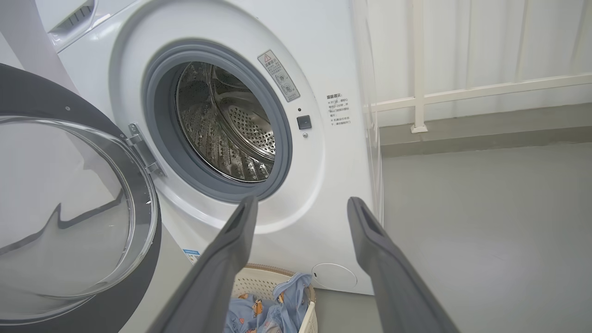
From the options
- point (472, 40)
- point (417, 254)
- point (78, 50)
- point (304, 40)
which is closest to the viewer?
point (304, 40)

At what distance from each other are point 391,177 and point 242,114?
660 mm

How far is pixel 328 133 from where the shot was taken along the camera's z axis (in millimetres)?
350

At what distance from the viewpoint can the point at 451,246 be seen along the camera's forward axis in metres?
0.612

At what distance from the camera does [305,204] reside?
0.453m

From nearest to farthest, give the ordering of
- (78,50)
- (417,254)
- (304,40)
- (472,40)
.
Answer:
(304,40)
(78,50)
(417,254)
(472,40)

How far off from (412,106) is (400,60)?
204mm

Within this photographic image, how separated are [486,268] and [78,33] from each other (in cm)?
101.9

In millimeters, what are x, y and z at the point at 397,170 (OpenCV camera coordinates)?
(454, 15, 989)

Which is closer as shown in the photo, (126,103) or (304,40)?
(304,40)

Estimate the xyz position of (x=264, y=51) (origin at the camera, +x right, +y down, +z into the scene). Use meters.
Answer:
(-0.044, -0.170, 0.332)

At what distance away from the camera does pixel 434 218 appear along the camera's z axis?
0.713 metres

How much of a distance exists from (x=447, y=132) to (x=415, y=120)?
15.3cm

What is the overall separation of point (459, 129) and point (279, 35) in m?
1.061

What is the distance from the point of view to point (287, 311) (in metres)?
0.418

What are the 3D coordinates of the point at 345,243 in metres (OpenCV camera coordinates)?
(0.104, 0.154, 0.458)

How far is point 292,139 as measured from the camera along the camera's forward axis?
0.395m

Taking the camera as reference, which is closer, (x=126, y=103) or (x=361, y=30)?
(x=361, y=30)

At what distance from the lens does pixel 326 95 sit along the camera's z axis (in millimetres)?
321

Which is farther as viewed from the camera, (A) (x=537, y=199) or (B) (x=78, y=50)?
(A) (x=537, y=199)

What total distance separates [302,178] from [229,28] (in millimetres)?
273

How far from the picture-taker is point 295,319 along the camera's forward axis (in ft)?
1.354

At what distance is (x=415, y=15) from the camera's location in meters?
0.847
